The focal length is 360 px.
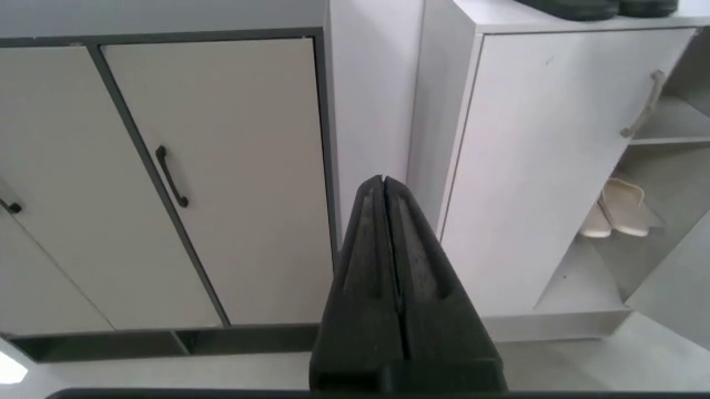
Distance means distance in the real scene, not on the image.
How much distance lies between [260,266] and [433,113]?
33.1 centimetres

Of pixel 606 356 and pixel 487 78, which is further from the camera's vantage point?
pixel 606 356

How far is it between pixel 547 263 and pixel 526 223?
118mm

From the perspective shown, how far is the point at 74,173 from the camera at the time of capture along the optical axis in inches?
16.03

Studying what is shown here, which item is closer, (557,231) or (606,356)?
(557,231)

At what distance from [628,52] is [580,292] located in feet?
1.698

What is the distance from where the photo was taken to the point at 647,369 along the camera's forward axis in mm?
718

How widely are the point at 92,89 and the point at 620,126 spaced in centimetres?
54.7

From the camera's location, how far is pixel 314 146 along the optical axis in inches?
15.78

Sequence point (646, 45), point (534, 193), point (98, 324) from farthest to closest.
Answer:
point (98, 324), point (534, 193), point (646, 45)

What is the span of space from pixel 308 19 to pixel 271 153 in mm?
142

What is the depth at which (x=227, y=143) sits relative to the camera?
1.286 ft

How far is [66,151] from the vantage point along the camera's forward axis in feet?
1.269

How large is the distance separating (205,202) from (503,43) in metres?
0.370

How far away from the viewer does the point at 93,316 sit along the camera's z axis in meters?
0.614

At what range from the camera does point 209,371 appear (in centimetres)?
72.0

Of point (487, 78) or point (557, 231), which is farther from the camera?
point (557, 231)

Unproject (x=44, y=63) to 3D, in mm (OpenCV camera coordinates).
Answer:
(-280, -127, 324)

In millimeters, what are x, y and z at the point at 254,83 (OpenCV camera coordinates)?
(-97, -116, 348)

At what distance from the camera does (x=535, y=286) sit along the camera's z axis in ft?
2.008

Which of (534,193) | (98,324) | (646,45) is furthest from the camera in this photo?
(98,324)

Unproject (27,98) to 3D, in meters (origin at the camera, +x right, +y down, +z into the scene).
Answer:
(-0.315, -0.102, 0.344)

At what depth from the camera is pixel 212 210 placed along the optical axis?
1.503 feet
